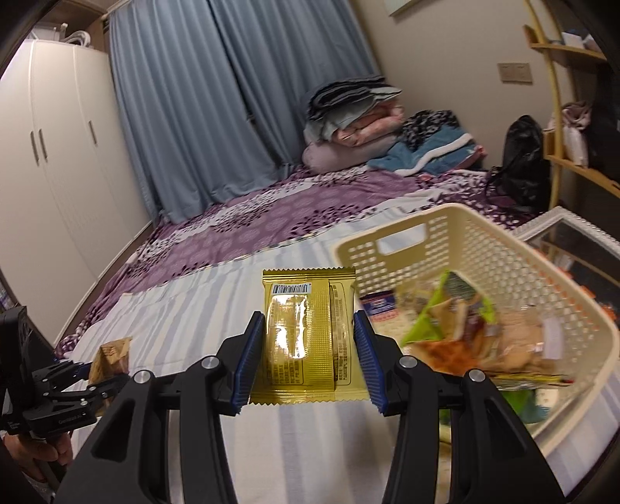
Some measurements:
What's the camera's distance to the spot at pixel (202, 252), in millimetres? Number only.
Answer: 922
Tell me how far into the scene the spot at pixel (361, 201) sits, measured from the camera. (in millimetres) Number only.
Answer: 900
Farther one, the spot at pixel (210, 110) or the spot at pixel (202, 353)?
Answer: spot at pixel (210, 110)
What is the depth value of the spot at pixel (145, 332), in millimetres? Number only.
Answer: 439
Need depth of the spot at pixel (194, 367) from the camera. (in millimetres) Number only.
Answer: 71
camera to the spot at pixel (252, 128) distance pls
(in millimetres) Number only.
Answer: 1291
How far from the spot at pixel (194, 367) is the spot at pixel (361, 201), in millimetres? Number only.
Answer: 901
